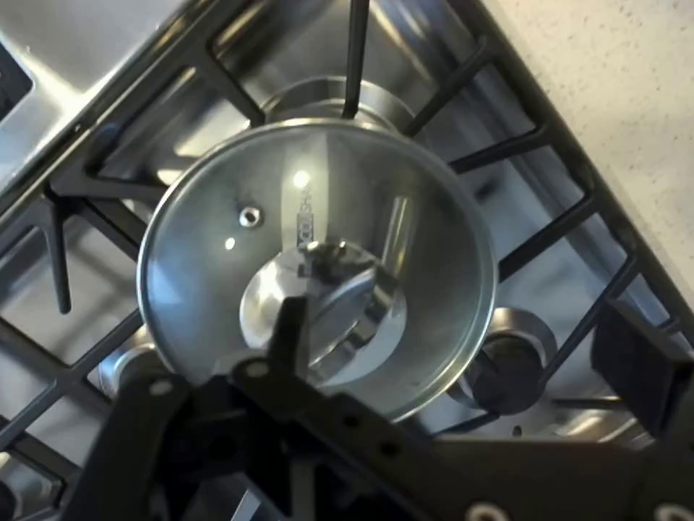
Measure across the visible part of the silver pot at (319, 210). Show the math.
Actual span ≈ 16.4 cm
Edge pixels: (147, 229), (494, 292)
Apparent span = √((494 − 147)² + (292 − 229)²) = 353 px
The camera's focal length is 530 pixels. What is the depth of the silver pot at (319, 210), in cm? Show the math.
Depth = focal length × actual span / apparent span = 530 × 16.4 / 353 = 24.6 cm
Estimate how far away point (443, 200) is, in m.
0.241
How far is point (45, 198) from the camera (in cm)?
33.6
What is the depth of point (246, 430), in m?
0.113
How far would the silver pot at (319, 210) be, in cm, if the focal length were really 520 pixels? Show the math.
Depth = focal length × actual span / apparent span = 520 × 16.4 / 353 = 24.2 cm
